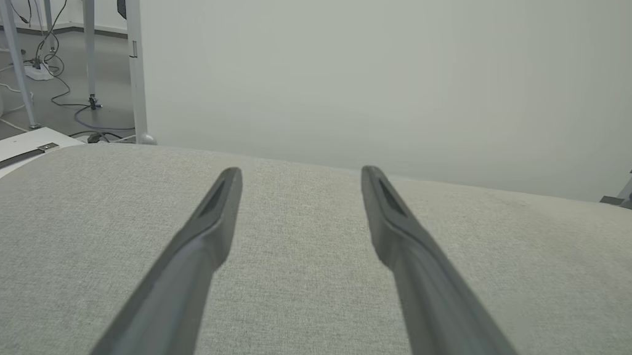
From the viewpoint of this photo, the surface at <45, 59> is 137.6 cm away.
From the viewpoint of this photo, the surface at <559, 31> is 54.1 cm away.
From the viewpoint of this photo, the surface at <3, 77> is 118.4 cm away.
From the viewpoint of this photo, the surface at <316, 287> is 25.1 cm away.
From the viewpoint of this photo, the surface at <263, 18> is 51.4 cm away.
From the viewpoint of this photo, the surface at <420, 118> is 62.3 cm away.
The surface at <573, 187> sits 72.8 cm from the camera.
